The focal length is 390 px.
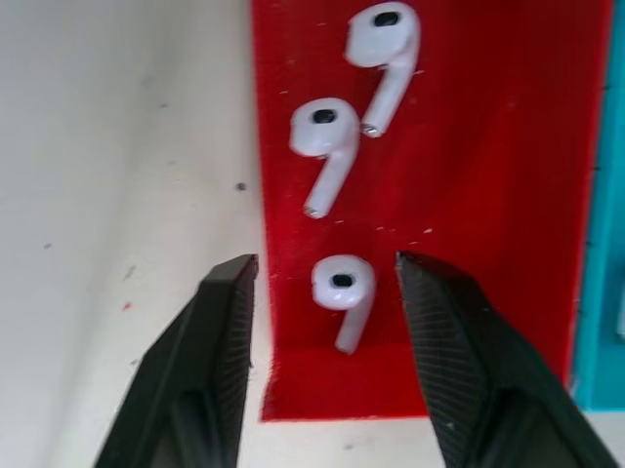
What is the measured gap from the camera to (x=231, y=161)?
0.122m

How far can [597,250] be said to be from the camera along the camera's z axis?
0.277 ft

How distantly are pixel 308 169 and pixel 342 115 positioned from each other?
2.0 cm

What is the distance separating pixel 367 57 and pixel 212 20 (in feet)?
0.157

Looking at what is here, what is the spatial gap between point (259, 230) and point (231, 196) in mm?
14

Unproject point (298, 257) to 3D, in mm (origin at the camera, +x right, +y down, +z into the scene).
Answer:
(-3, 8, 121)

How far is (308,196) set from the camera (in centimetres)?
11.8

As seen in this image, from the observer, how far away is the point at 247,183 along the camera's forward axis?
12.3cm

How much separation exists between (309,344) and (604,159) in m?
0.092

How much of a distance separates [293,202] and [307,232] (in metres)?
0.010

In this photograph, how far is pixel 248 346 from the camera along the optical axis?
9.7cm

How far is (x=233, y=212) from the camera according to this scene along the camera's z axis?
125mm

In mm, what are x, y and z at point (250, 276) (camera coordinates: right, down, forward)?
(-16, 12, 106)

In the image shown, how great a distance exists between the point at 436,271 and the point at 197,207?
0.253ft

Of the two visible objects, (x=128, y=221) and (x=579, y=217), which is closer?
(x=579, y=217)

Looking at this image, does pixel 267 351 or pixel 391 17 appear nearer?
pixel 391 17

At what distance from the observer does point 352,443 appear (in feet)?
0.406

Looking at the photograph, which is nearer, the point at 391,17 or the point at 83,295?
the point at 391,17

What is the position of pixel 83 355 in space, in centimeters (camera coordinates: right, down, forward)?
(-8.0, 4.4, 13.6)

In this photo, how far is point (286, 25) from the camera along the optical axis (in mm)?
111

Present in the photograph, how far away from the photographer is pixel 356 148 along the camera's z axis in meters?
0.113
